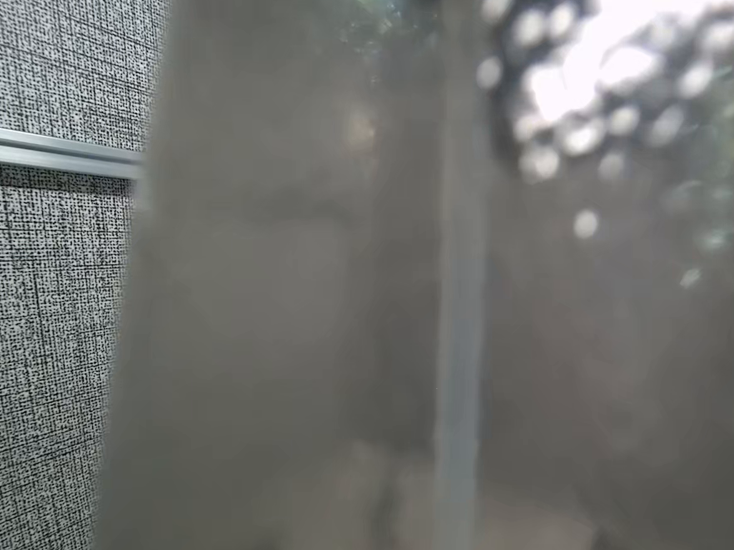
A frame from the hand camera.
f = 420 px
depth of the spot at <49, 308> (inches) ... 19
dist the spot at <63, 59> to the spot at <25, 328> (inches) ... 10
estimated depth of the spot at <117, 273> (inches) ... 21
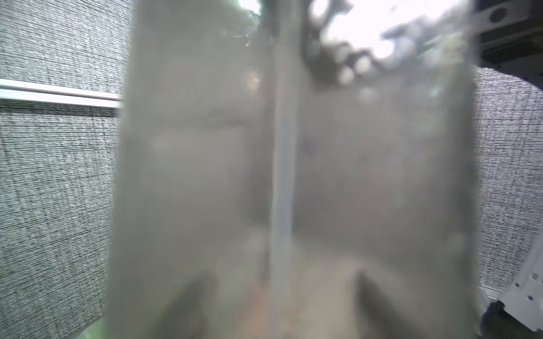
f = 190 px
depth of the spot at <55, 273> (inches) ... 15
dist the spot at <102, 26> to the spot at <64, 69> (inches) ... 5
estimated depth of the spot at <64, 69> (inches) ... 14
